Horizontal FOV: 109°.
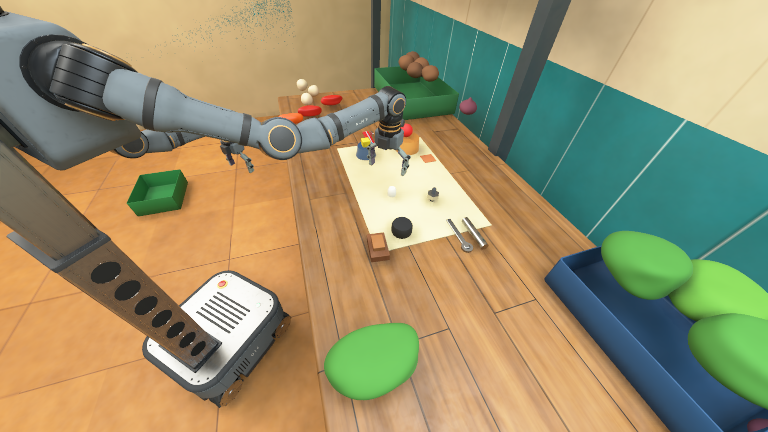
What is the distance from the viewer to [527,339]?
660 mm

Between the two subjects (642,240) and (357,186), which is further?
(357,186)

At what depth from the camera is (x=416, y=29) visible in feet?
7.754

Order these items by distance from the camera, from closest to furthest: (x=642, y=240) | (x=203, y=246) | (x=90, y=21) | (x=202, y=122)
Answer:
(x=202, y=122) → (x=642, y=240) → (x=203, y=246) → (x=90, y=21)

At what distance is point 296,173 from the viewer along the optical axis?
1088mm

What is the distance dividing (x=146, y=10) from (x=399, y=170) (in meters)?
2.758

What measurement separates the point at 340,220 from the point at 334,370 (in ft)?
1.605

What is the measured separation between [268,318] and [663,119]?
1.671m

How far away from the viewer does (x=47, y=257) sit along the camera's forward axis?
0.611m

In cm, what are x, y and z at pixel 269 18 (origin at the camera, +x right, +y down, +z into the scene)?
(-105.7, -182.3, 254.2)

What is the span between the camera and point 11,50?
0.430 m

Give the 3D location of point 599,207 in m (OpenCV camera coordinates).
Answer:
(0.914, -0.036, 1.169)

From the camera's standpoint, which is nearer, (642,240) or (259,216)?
(642,240)

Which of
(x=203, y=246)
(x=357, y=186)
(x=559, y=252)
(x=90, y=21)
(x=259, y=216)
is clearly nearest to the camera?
(x=559, y=252)

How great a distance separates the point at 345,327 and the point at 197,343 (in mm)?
747

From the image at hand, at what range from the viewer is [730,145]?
30.66 inches

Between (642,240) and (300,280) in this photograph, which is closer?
(642,240)

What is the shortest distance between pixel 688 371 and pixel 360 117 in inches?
37.64

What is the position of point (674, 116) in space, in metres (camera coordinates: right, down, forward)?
(0.929, -0.318, 0.880)

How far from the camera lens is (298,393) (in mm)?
1249

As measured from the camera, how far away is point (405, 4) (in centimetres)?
246.3

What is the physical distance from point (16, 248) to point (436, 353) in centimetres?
270.3

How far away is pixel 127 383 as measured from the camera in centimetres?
125.4
